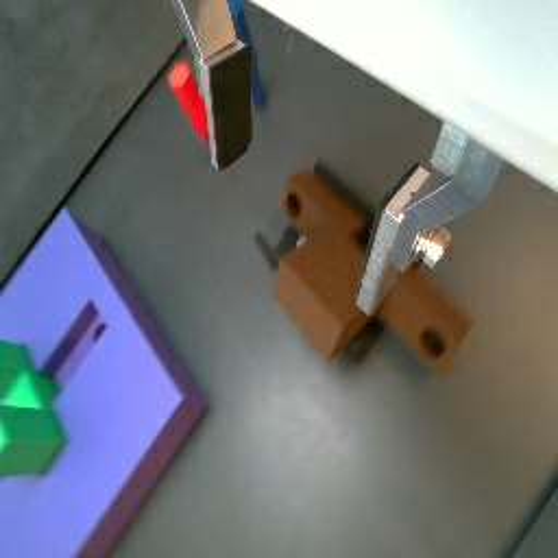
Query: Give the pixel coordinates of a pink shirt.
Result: pink shirt not visible
Query: Could you estimate how far the spot at (395,397) is from the camera (cm)? No need to be exact. Don't use digits.
Result: twenty-nine centimetres
